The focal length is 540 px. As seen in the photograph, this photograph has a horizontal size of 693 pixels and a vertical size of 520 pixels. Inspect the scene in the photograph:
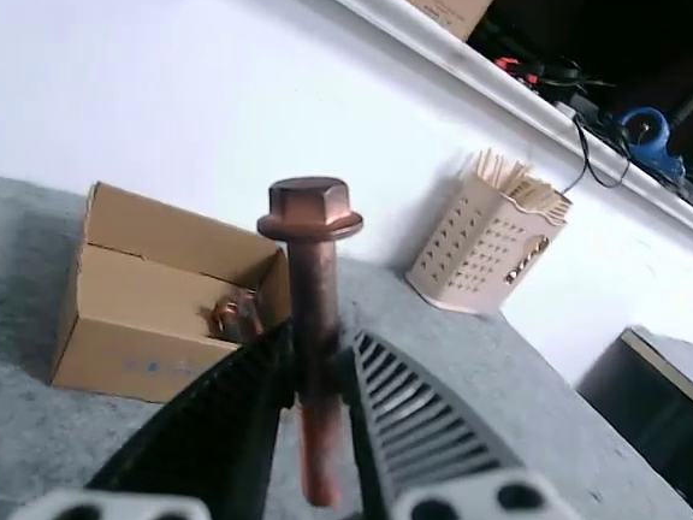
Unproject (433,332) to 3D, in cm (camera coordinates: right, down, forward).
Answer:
(8.9, 7.5, 56.0)

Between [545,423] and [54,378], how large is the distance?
0.426m

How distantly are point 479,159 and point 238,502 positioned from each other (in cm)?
56.5

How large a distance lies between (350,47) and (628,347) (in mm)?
792

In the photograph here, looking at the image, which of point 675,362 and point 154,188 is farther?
point 675,362

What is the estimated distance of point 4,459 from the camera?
22.8 centimetres

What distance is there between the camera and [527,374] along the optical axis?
59.5cm

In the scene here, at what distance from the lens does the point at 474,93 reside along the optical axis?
0.546 metres

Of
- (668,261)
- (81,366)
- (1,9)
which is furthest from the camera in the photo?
(668,261)

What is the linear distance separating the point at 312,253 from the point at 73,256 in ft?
0.903

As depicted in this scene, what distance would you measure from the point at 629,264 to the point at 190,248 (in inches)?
26.65

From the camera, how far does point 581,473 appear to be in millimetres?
474

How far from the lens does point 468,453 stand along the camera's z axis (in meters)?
0.089

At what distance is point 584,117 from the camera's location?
0.635m

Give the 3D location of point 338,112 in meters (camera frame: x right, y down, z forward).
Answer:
(-0.007, -0.135, 0.498)

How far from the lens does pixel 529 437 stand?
1.570 ft

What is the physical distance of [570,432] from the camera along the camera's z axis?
0.530m

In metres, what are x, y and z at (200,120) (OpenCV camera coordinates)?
(-0.122, -0.116, 0.450)

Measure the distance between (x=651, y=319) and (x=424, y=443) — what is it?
3.295ft

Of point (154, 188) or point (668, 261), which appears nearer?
point (154, 188)

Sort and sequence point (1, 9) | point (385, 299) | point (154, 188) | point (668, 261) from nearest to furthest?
point (1, 9), point (154, 188), point (385, 299), point (668, 261)

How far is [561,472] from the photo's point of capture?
45.7 centimetres

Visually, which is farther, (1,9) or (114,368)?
(1,9)
